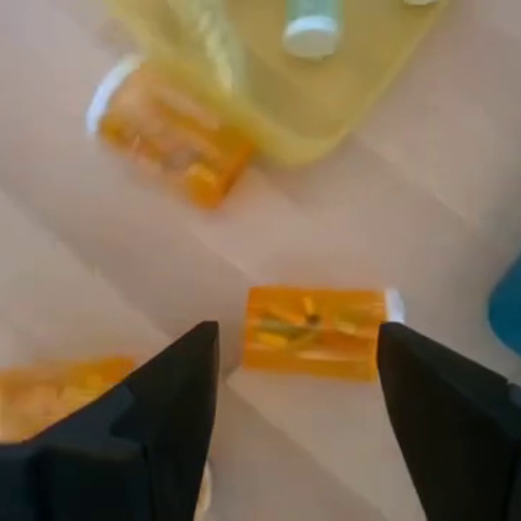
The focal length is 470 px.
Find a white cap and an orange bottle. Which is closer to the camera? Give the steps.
White cap: pixel (311, 31), depth ≈ 22.3 cm
Orange bottle: pixel (146, 116), depth ≈ 20.0 cm
Comparison: 20.0 < 22.3
Closer: orange bottle
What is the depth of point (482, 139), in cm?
24.5
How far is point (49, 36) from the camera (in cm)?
25.0
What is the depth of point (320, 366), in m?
0.218
